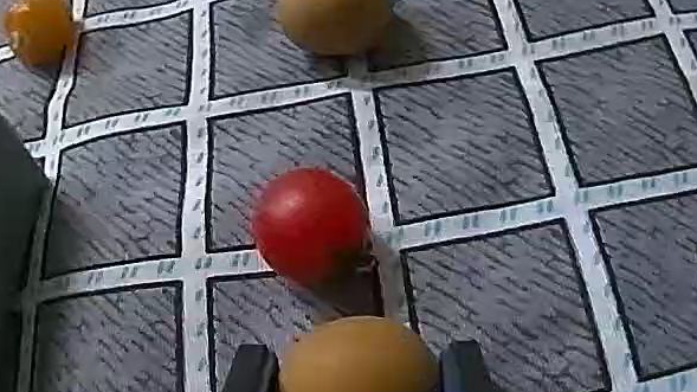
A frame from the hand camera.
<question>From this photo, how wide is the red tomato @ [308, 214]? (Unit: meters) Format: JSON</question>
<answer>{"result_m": 0.021}</answer>
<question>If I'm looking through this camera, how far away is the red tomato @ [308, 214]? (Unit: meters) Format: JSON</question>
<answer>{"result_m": 0.132}</answer>
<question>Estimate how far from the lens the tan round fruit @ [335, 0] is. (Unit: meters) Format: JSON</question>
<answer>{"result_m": 0.162}</answer>
